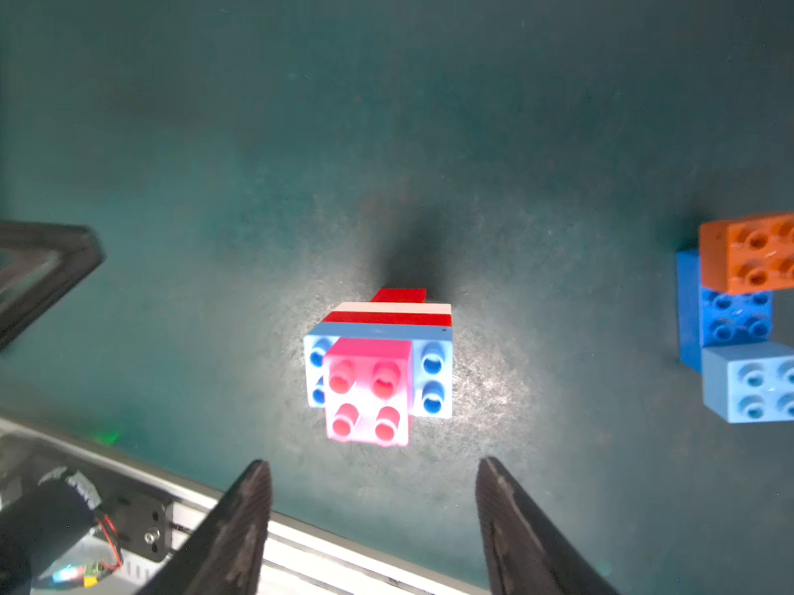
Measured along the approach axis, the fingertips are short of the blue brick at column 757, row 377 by 67 millimetres.
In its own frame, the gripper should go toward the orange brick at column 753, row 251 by 179 millimetres right and 36 millimetres up.
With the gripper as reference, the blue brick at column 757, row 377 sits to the right.
